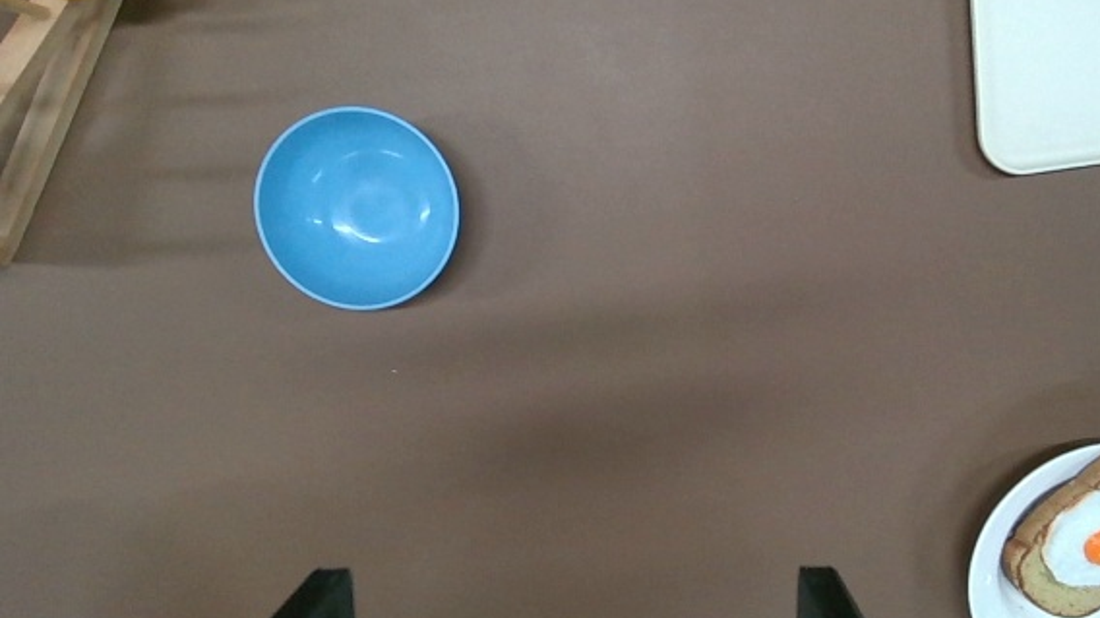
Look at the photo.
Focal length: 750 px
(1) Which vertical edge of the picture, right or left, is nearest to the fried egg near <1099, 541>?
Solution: Right.
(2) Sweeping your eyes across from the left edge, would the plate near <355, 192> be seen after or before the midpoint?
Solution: Before.
